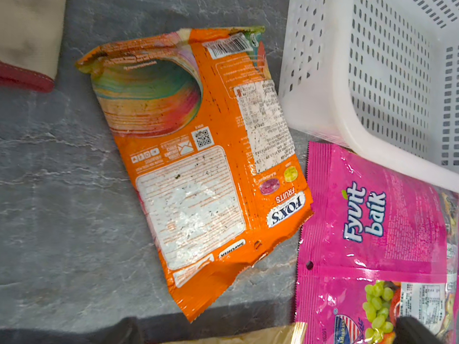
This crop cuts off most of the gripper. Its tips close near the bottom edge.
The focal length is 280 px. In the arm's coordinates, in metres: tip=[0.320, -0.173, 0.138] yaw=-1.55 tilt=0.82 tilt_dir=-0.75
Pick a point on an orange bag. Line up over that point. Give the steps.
Orange bag: pixel (183, 87)
Going straight down, the gripper lands at: (163, 267)
Gap right in the image ≈ 0.003 m
Gap up in the image ≈ 0.106 m
Image right, in the arm's axes = (cos(yaw), sin(yaw)) = (cos(-1.55), sin(-1.55)) = (0.021, -1.000)
Image up, in the arm's axes = (-sin(yaw), cos(yaw)) = (1.000, 0.021)
Move = gap right × image right + gap up × image up = 0.003 × (0.021, -1.000) + 0.106 × (1.000, 0.021) = (0.106, -0.001) m
Target = tip + move = (0.320, -0.173) + (0.106, -0.001) = (0.426, -0.174) m
Distance to move = √(0.106² + (-0.001)²) = 0.106 m
Lined up to begin with (within 0.02 m)? 0.106 ≥ 0.02, so no
